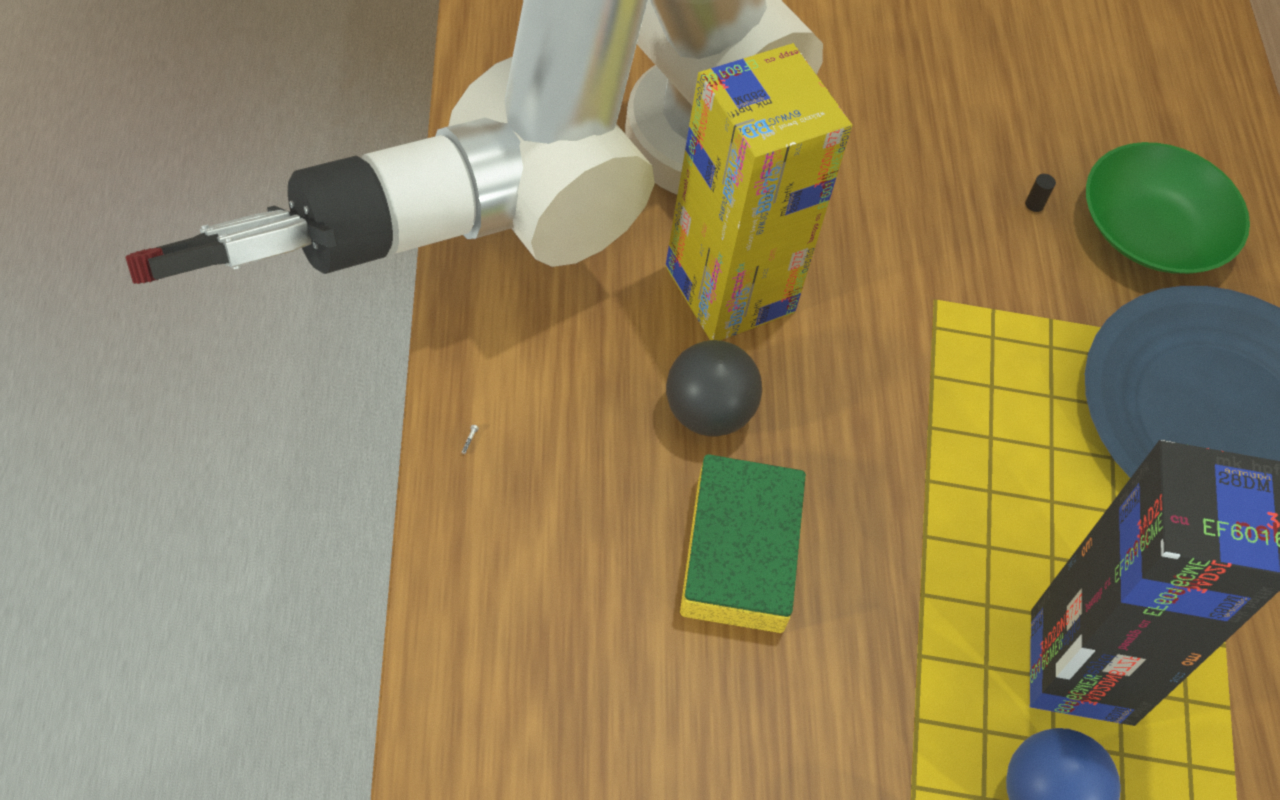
Seen from the camera, the box @ (754, 189) lies at a depth of 96 centimeters.
Between the sponge @ (744, 544) and the bowl @ (1167, 208), the one that lies farther from the camera is the bowl.
Comparing point (1099, 496) and point (966, 129), the smaller distance from the camera belongs to point (1099, 496).
